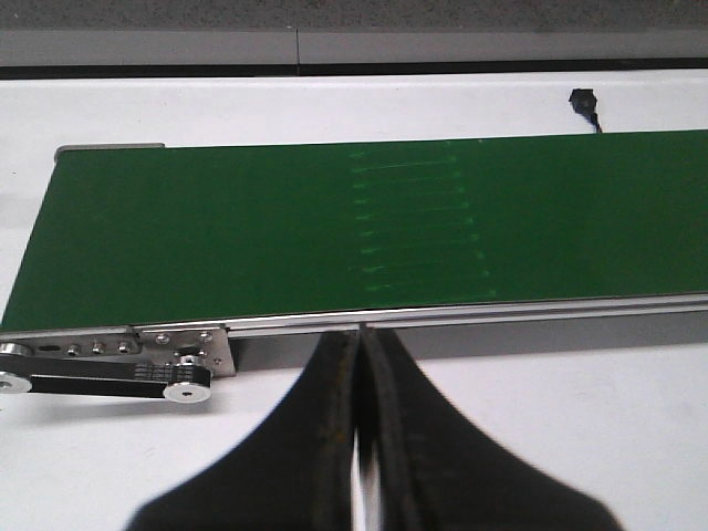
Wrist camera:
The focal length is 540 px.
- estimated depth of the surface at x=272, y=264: 0.347 metres
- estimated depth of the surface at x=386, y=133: 0.528 metres
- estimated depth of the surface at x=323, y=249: 0.356 metres
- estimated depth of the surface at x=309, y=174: 0.396 metres
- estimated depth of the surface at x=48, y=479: 0.329 metres
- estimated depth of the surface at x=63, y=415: 0.354 metres
